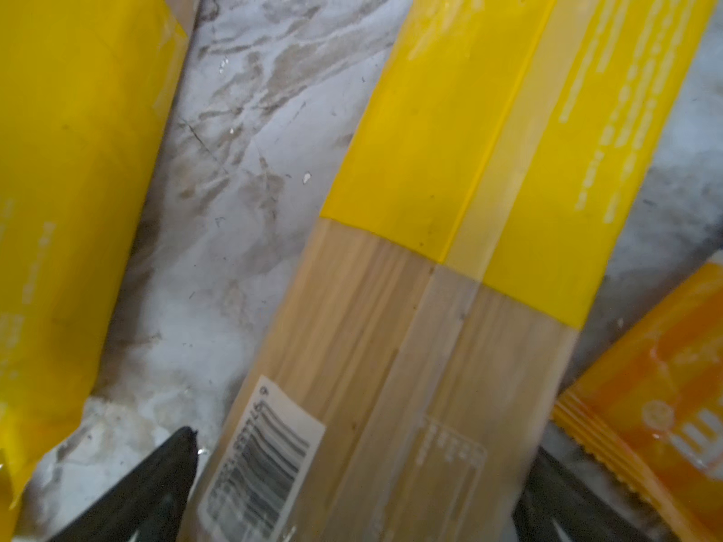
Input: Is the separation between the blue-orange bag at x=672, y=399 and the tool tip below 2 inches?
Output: no
